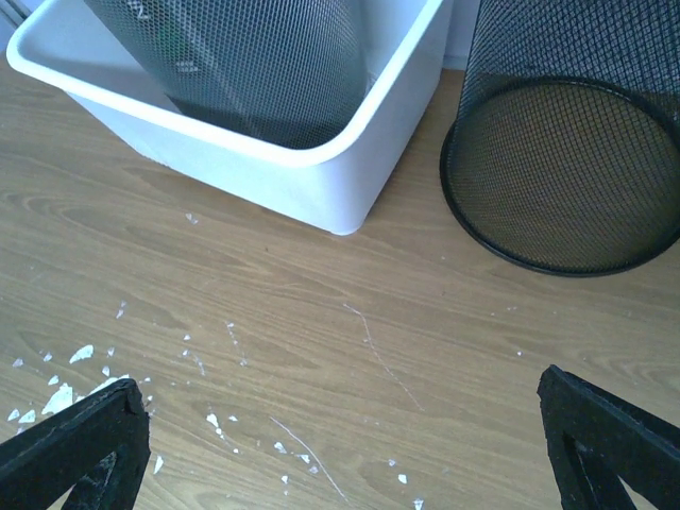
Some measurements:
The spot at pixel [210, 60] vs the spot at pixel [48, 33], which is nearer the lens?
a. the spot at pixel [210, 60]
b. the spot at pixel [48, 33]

a. the spot at pixel [210, 60]

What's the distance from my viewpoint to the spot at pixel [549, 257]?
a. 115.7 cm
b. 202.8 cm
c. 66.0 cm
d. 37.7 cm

d. 37.7 cm

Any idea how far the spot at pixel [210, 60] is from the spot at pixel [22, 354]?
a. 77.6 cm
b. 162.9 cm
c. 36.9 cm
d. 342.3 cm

c. 36.9 cm

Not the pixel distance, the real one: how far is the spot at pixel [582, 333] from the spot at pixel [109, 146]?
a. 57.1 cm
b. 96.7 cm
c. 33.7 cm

a. 57.1 cm

